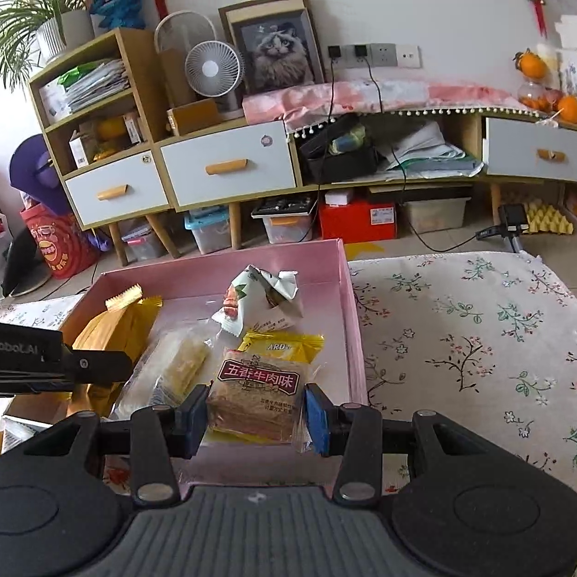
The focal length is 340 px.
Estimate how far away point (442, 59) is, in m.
0.77
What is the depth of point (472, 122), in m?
0.69
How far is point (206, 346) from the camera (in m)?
0.26
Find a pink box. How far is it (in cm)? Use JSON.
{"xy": [190, 285], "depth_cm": 33.4}
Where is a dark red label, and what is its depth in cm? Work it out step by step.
Location: (234, 370)
Opposite edges: (221, 368), (298, 385)
Apparent size = √((298 - 221)² + (385 - 368)²) = 79 px
Physical size ≈ 3.1 cm
Depth = focal length × physical size / apparent size = 340 × 3.1 / 79 = 13.3 cm
